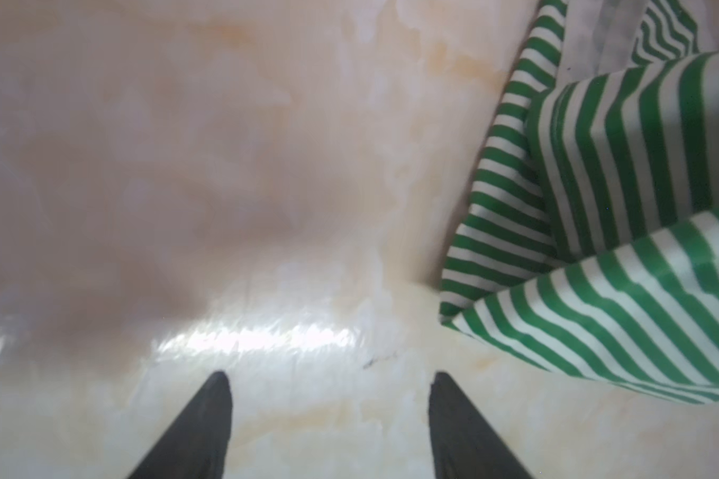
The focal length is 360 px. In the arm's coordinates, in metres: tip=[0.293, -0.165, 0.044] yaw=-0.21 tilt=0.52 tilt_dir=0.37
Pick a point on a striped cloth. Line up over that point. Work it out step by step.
Striped cloth: pixel (649, 253)
Where the gripper would land: (282, 324)
Offset right in the image: about 0.087 m
Offset up in the image: about 0.032 m
Image right, in the arm's axes = (cos(yaw), sin(yaw)) = (cos(-0.21), sin(-0.21)) = (0.978, -0.208)
Image up, in the arm's axes = (-sin(yaw), cos(yaw)) = (0.208, 0.978)
Move = offset right * image right + offset up * image up = 0.087 * (0.978, -0.208) + 0.032 * (0.208, 0.978) = (0.092, 0.013) m
New position = tip + move = (0.293, -0.165) + (0.092, 0.013) = (0.385, -0.152) m
Length of the move = sqrt(0.092^2 + 0.013^2) = 0.093 m
Already lined up (within 0.02 m)? 0.093 >= 0.02, so no
